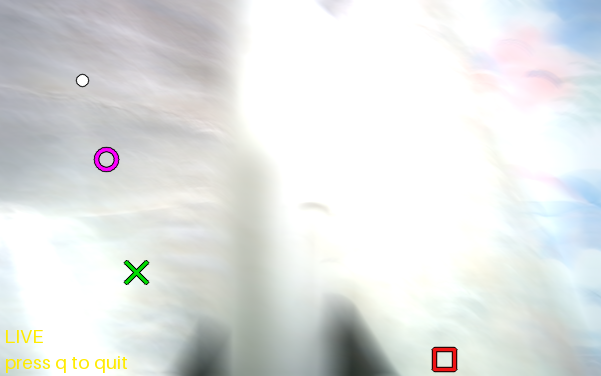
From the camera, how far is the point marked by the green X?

The point marked by the green X appears at a camera distance of 0.115 metres.

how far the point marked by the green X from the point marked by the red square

The actual distance between the point marked by the green X and the point marked by the red square is close to 0.292 metres.

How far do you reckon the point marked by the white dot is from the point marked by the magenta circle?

In the real scene, the point marked by the white dot and the point marked by the magenta circle are separated by 0.044 metres, point to point.

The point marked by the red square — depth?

From the lens, the point marked by the red square is about 0.216 metres away.

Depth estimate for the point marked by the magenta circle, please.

In camera coordinates, the point marked by the magenta circle has a depth of 0.117 metres.

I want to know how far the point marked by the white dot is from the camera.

The range from the camera to the point marked by the white dot is 0.118 metres.

